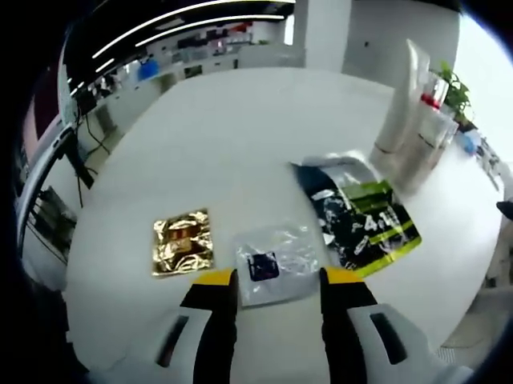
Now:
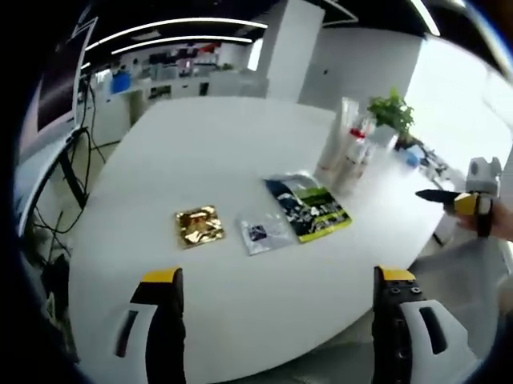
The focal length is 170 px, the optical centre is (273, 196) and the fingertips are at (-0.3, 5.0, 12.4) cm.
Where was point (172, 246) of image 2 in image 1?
[145, 271]
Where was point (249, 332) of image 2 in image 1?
out of view
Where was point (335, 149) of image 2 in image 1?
[401, 122]
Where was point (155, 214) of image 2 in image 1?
[137, 221]
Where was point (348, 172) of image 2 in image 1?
[422, 160]
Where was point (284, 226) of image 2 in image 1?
[314, 254]
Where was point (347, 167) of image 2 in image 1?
[422, 152]
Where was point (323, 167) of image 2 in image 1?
[383, 148]
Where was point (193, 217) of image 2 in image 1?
[175, 229]
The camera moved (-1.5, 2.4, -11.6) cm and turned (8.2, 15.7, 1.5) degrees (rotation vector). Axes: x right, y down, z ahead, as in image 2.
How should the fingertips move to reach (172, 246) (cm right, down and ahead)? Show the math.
In image 1: (145, 271)
Lens distortion: too large to triangulate
Estimated depth ≈ 18.5 cm
Right of the camera ≈ -13.0 cm
Down from the camera ≈ 6.5 cm
From the fingertips = (right, down, depth) - fingertips = (-13.0, 6.5, 18.5) - (-0.3, 5.0, 12.4) = (-12.7, 1.5, 6.1) cm
Is that point where the fingertips would close? no
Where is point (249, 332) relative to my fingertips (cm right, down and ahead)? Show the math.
In image 1: out of view, so can't triangulate
Estimated depth ≈ 13.3 cm
Right of the camera ≈ -2.4 cm
Down from the camera ≈ 14.0 cm
From the fingertips = (right, down, depth) - fingertips = (-2.4, 14.0, 13.3) - (-0.3, 5.0, 12.4) = (-2.1, 9.0, 0.9) cm
Is that point where the fingertips would close? no
